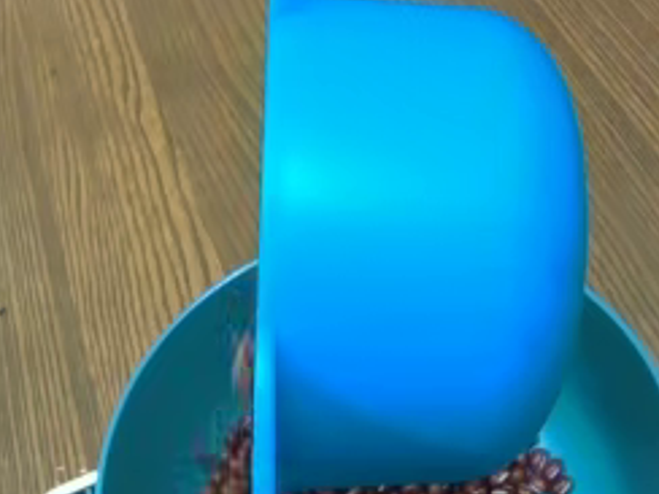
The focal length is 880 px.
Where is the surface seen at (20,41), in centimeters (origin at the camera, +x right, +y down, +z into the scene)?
(-19.3, -12.7, 55.1)

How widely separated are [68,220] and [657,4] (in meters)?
0.329

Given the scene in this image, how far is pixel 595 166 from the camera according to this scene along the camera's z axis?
0.423 metres

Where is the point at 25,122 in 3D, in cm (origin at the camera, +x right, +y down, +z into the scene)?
(-17.5, -7.1, 50.7)

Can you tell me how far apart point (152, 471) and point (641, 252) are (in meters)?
0.237

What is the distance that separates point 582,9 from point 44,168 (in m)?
0.303

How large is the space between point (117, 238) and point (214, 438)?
0.565ft

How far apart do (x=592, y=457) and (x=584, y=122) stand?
205mm

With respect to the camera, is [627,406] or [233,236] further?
[233,236]

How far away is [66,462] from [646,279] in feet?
0.869

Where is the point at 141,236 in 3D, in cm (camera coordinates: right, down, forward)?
(-9.5, -0.5, 44.3)

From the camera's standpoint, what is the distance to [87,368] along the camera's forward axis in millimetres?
402

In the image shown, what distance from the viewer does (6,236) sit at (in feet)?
1.503

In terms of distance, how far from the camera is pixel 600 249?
397mm

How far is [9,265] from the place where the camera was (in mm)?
445

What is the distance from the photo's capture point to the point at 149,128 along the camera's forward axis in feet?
1.595

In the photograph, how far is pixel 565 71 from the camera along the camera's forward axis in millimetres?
463

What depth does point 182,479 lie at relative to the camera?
0.949 feet

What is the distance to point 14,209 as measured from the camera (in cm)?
46.8
